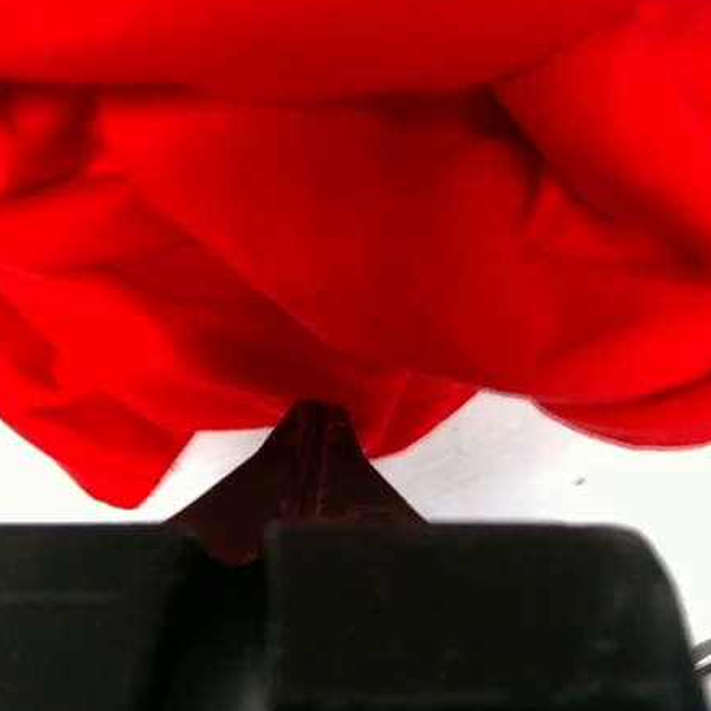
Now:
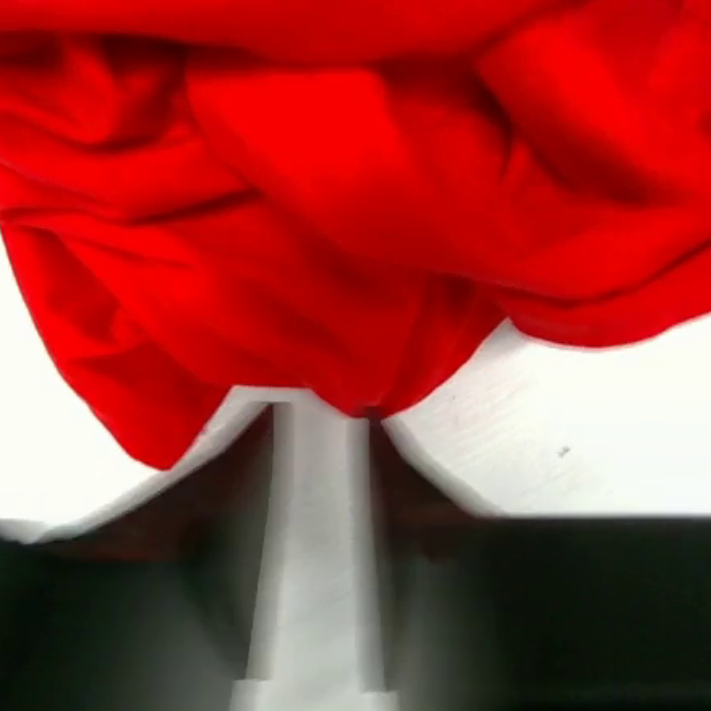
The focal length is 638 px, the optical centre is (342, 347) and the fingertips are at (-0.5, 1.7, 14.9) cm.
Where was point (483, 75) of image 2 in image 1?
[508, 105]
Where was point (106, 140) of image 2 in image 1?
out of view
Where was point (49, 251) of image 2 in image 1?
out of view
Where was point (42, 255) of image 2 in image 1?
out of view
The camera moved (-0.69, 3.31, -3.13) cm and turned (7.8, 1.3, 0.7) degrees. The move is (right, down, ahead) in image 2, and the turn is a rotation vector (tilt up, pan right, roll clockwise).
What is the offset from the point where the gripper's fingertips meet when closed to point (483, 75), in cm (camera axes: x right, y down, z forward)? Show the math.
Same point in image 1: (508, 105)
Lens distortion: small
With the camera's turn undone = (508, 105) rotated by (-7.8, -1.3, -0.7) degrees = (484, 199)
Parallax in y = 199 - 75 = 124 px
Pixels from centre = 199 - 347 = -148 px
Depth = (focal length × move down - pixels from centre × move ahead) / parallax = (638 × 3.31 - (-148) × (-3.13)) / 124 = (2111.78 - 463.24) / 124 = 1648.54 / 124 = 13.3 cm
Right of the camera = (x - centre x) × depth / focal length = (483 - 342) × 13.3 / 638 = 2.9 cm
Down from the camera = (y - centre y) × depth / focal length = (75 - 347) × 13.3 / 638 = -5.7 cm
From the fingertips = (right, down, depth) - fingertips = (2.9, -5.7, 13.3) - (-0.5, 1.7, 14.9) = (3.4, -7.4, -1.6) cm
If I closed now, would that point be between the fingertips? no
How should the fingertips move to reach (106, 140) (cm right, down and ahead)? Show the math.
Same point in image 1: out of view, so can't triangulate
Depth ≈ 13.0 cm
Right of the camera = (x - centre x) × depth / focal length = (106 - 342) × 13.0 / 638 = -4.8 cm
Down from the camera = (y - centre y) × depth / focal length = (140 - 347) × 13.0 / 638 = -4.2 cm
From the fingertips = (right, down, depth) - fingertips = (-4.8, -4.2, 13.0) - (-0.5, 1.7, 14.9) = (-4.3, -5.9, -1.9) cm
If I closed now, would that point be between the fingertips? no
